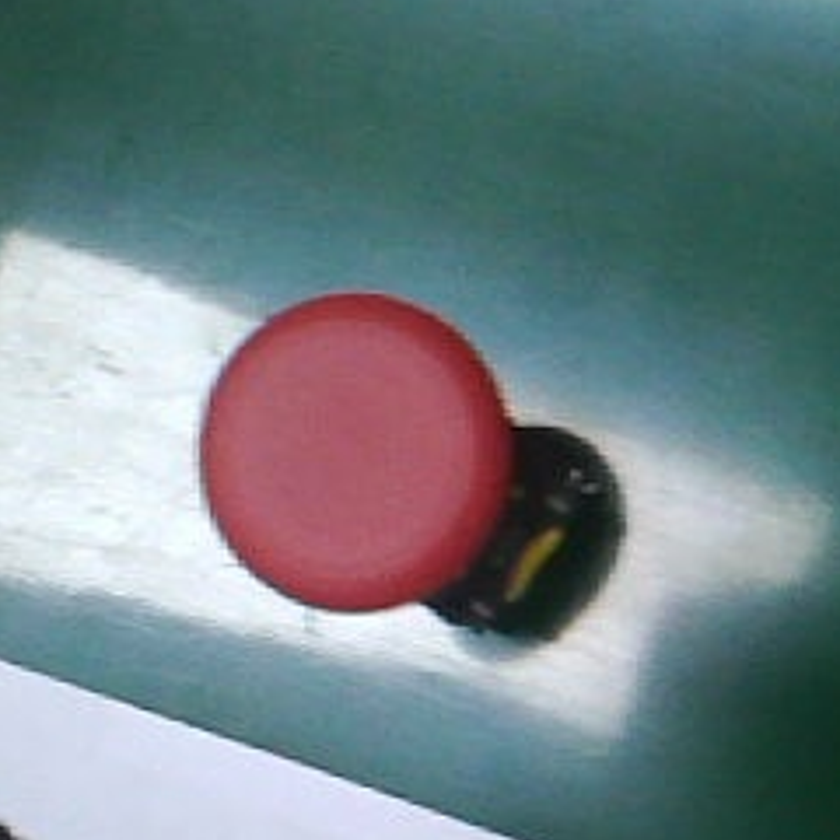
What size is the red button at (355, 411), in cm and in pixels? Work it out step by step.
True span ≈ 2.6 cm
Opposite edges: (355, 295), (355, 610)
Span in the image = 610 - 295 = 315 px
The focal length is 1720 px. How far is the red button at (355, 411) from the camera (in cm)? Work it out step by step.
Depth = focal length · true span / span in the image = 1720 · 2.6 / 315 = 14.2 cm
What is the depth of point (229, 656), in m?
0.275
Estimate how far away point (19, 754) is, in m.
0.353
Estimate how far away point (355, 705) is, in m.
0.272
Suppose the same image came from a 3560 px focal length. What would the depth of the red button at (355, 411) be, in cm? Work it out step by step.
Depth = focal length · true span / span in the image = 3560 · 2.6 / 315 = 29.4 cm
